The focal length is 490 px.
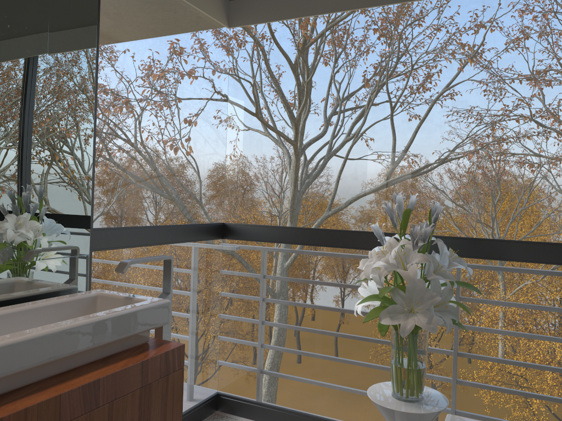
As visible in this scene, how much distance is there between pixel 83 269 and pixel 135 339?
0.42 metres

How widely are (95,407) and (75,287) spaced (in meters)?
0.61

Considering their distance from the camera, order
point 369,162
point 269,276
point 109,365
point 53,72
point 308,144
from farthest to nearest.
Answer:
point 308,144
point 269,276
point 369,162
point 53,72
point 109,365

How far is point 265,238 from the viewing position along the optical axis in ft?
8.75

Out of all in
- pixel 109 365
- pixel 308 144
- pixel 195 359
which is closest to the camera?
pixel 109 365

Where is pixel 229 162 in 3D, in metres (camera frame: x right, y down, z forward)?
(-0.58, -0.48, 5.46)

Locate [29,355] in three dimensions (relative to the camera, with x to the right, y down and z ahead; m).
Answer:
(-0.63, 0.38, 1.22)

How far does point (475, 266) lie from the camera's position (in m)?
5.51

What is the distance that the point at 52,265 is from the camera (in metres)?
1.74

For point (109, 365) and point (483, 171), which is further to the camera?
point (483, 171)

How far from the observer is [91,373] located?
1.39m

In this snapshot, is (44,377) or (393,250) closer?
(44,377)

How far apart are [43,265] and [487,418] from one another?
485cm

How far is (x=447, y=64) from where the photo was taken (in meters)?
4.28

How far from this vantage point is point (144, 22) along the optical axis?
7.40m

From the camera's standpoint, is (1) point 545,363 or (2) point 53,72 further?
(1) point 545,363

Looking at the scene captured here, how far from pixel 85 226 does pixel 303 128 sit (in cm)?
1353

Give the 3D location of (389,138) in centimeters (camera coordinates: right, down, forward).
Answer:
(102, -63, 460)

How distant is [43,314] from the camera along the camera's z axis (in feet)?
5.20

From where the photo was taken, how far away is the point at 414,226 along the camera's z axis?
1.74 meters

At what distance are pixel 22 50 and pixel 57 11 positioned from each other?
234 millimetres

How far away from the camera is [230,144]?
549 centimetres

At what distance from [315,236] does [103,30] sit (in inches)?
237
